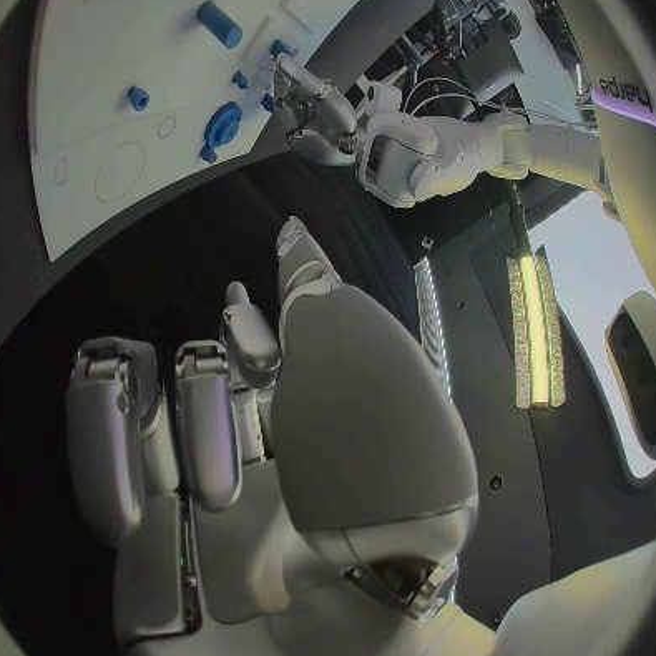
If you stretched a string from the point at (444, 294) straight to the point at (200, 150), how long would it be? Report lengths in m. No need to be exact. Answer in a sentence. The 3D distance between the point at (444, 294) and the point at (200, 150) comes to 2.4 m.
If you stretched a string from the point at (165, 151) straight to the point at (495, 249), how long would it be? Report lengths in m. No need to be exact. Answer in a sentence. The 3D distance between the point at (165, 151) and the point at (495, 249) comes to 2.7 m.
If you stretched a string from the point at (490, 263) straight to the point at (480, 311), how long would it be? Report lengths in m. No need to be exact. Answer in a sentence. The 3D distance between the point at (490, 263) and the point at (480, 311) comes to 0.6 m.
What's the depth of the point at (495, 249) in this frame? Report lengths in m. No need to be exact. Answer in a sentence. The z-distance from the camera to the point at (495, 249) is 2.0 m.
